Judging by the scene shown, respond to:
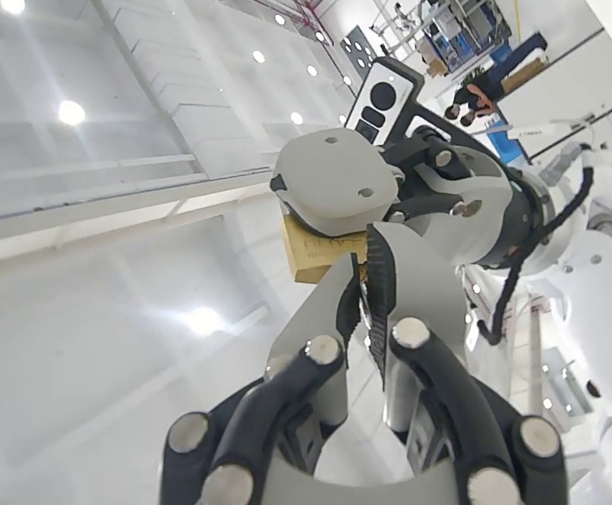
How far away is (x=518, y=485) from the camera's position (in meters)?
0.061

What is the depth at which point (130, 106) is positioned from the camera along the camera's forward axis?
582.9 centimetres

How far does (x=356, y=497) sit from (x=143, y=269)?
18.718 feet

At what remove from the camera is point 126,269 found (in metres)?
5.167

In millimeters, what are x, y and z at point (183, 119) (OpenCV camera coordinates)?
(-1867, -2073, 5836)

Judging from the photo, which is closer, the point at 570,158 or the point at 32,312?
the point at 570,158

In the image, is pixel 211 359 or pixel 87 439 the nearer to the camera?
pixel 87 439

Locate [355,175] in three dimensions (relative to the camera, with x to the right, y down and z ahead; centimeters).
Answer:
(2.2, -3.2, 15.1)

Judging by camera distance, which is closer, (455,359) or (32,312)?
(455,359)

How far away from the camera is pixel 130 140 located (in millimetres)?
5714

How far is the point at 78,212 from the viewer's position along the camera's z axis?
451.8cm

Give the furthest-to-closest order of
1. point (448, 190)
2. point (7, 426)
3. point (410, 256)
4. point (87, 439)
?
point (87, 439), point (7, 426), point (448, 190), point (410, 256)

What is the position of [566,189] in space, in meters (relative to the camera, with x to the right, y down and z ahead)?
(0.165, -0.040, 0.206)

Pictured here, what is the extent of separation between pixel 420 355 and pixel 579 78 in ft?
7.364

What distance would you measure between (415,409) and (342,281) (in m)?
0.043

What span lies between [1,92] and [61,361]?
3.578 m

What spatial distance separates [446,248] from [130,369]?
5.457m

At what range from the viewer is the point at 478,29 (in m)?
5.346

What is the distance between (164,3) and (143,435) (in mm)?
6573

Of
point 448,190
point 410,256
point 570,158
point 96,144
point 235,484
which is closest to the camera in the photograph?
point 235,484

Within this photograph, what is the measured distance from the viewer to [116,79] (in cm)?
582.1

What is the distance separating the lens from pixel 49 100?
523.6 cm

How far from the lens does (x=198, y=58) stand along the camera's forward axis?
613.8 centimetres
